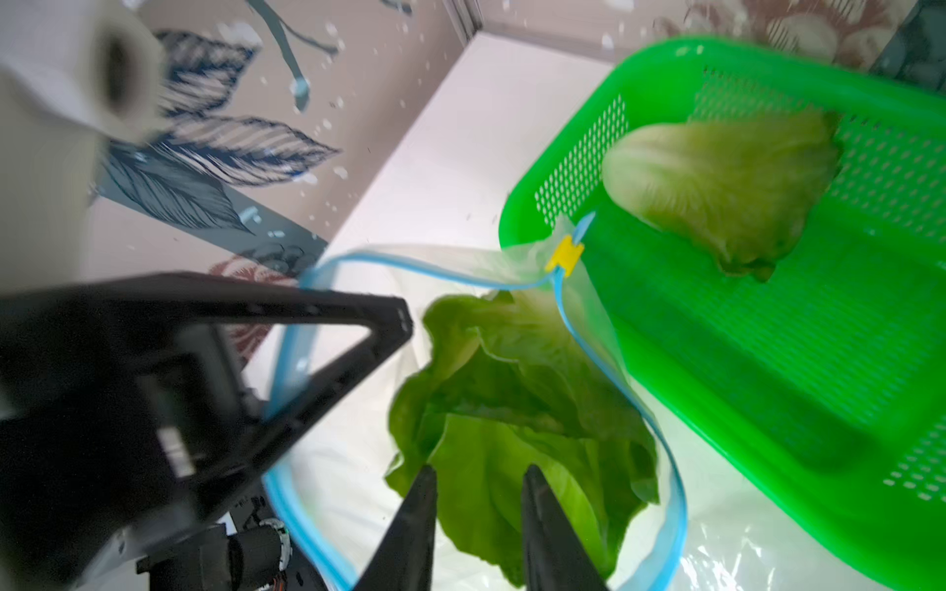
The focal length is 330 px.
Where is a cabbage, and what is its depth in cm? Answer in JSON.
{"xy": [727, 183], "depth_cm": 26.5}
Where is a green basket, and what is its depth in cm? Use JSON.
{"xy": [799, 366], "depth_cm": 28.6}
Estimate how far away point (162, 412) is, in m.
0.084
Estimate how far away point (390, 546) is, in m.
0.066
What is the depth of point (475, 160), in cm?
49.4
